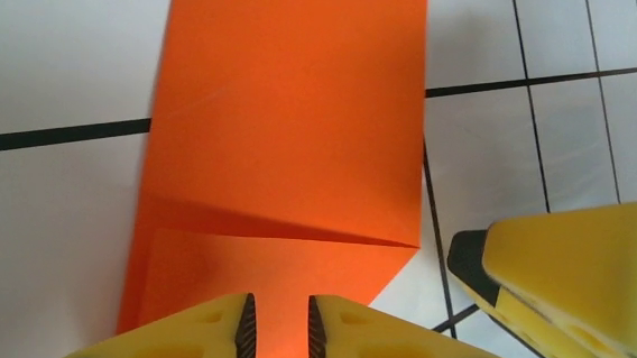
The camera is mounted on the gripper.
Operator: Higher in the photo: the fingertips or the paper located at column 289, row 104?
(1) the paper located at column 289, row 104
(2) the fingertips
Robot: 1
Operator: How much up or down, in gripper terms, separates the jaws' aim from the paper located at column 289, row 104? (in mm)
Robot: Up 19 millimeters.
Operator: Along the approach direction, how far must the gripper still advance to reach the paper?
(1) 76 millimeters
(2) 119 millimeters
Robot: 1
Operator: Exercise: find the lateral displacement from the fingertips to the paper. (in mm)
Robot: Right 3 millimeters.
